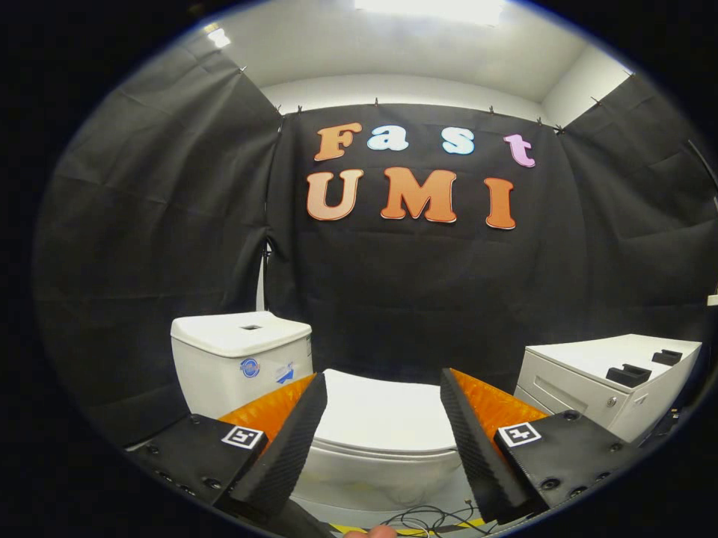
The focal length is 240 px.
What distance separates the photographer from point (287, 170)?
4.308 feet

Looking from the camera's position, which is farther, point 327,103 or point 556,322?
point 327,103

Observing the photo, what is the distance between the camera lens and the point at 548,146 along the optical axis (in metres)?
0.944

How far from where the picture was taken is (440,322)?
1.096m

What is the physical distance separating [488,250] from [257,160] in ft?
4.574

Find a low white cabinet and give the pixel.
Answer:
(596, 388)

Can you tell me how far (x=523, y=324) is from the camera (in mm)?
984

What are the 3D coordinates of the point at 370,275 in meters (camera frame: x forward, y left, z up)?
(1.181, -0.056, -0.036)

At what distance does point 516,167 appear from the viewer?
1.001 m

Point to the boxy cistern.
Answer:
(241, 358)

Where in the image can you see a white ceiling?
[409,52]

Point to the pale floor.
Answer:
[457,500]

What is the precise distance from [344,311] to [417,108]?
148.3cm

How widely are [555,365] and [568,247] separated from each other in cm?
91.4

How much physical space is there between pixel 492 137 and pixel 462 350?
4.568 feet

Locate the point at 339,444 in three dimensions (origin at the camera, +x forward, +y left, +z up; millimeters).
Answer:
(375, 58, -424)

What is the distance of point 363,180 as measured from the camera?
1211mm

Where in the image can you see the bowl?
(379, 471)

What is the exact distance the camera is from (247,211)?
1.217m

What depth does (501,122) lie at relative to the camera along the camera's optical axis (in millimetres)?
1023
